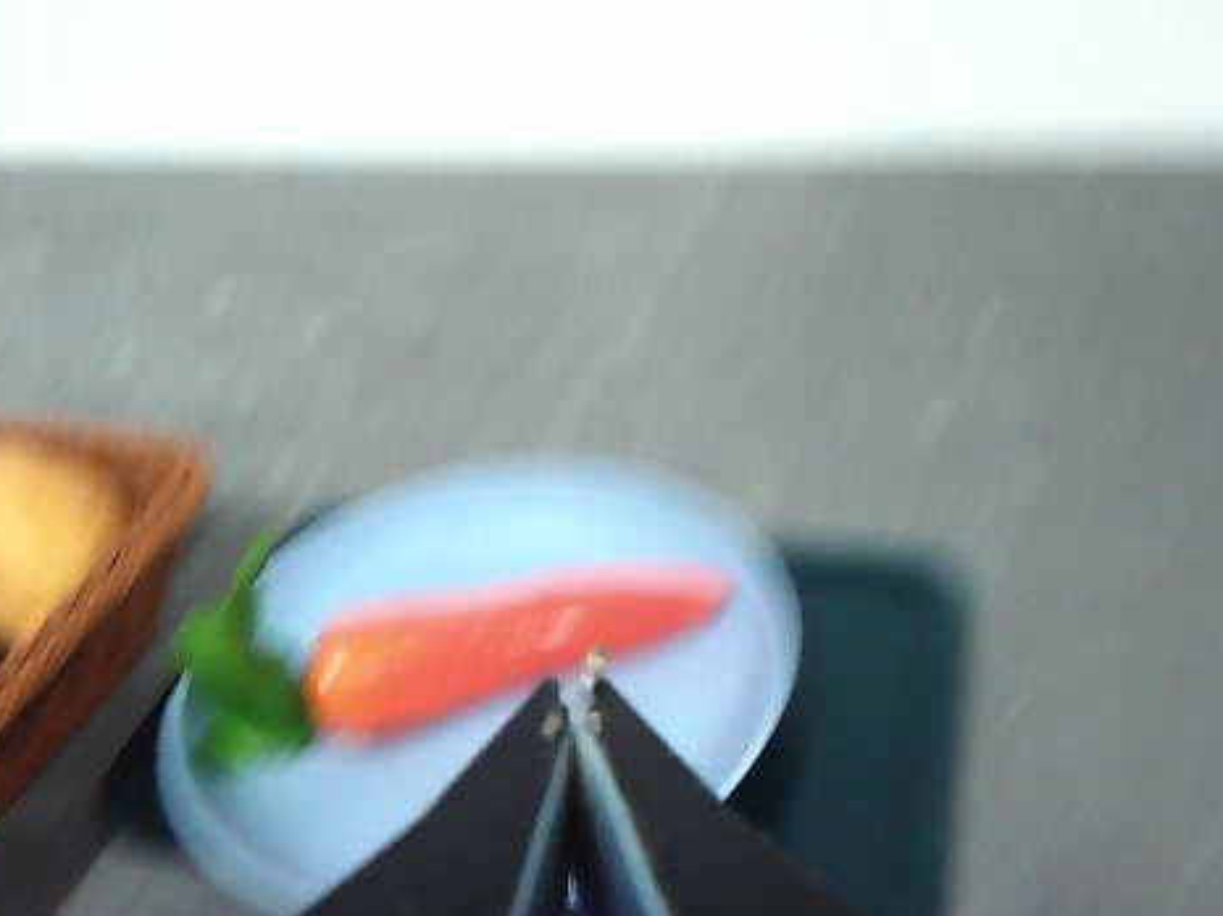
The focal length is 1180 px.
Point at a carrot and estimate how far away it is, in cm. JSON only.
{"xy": [403, 661], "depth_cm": 37.1}
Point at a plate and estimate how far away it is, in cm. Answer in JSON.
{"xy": [280, 827], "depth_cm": 36.3}
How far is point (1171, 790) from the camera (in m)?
0.35
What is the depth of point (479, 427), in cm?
55.2
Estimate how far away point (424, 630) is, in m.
0.38
